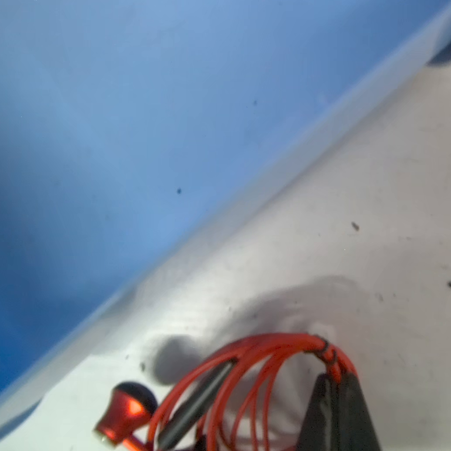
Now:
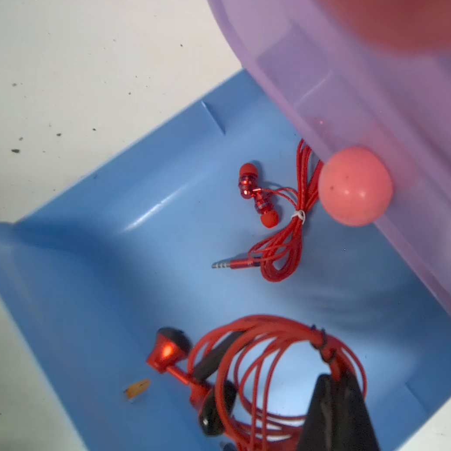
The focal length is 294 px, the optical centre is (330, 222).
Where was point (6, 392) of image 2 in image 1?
out of view
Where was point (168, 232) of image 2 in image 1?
out of view
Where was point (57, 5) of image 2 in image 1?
out of view
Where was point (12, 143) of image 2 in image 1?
out of view
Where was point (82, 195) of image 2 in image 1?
out of view
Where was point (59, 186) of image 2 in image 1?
out of view
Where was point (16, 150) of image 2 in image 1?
out of view
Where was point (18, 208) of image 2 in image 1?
out of view
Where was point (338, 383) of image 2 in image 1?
on the gripper
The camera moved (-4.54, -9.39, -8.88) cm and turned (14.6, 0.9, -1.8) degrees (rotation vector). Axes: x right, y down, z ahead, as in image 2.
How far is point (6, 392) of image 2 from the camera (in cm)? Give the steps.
Match in image 1: out of view, so can't triangulate
Depth ~ 17.4 cm
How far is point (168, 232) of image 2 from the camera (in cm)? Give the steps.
Match in image 1: out of view, so can't triangulate
Depth ~ 19.7 cm
